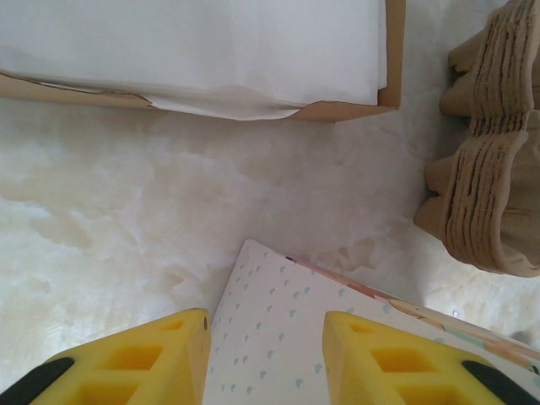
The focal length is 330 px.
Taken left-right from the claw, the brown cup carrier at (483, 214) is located 148 millimeters right.
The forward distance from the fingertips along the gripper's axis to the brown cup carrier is 132 millimeters.
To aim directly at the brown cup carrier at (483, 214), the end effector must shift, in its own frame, down.
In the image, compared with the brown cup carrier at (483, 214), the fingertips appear lower.
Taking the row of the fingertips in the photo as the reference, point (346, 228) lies above it.
